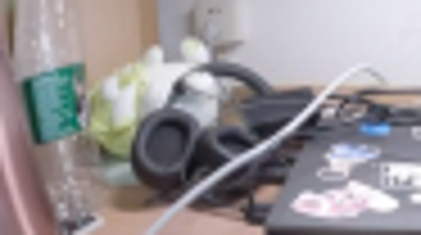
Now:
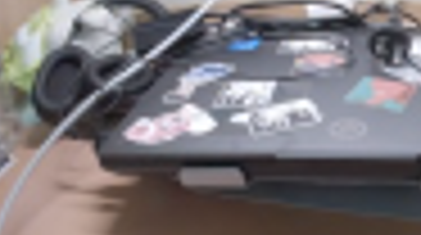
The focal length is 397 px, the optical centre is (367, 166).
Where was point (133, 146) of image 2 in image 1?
[308, 219]
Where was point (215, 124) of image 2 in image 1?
[395, 202]
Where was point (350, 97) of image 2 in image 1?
out of view
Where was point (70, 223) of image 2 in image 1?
out of view
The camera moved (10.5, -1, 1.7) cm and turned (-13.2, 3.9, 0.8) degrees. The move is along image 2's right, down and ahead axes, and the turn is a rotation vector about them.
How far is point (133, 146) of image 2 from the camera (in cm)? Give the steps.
Match in image 1: (308, 219)
Lens distortion: too large to triangulate
Estimated depth ≈ 23.5 cm
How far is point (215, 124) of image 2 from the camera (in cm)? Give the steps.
Match in image 1: (395, 202)
Lens distortion: too large to triangulate
Estimated depth ≈ 25.6 cm
